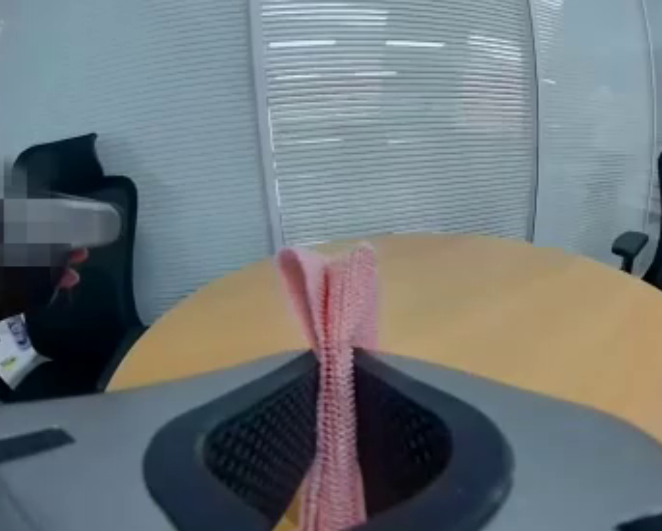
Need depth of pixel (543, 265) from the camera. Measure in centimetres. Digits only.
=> 61.9
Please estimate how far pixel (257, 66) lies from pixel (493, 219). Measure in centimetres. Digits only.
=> 109.4
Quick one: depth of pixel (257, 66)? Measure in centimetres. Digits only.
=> 80.1
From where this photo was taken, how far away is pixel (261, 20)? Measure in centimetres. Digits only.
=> 73.9
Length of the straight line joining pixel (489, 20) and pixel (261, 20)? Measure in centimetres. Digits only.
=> 88.5
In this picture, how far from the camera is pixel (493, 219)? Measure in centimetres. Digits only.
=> 112.5
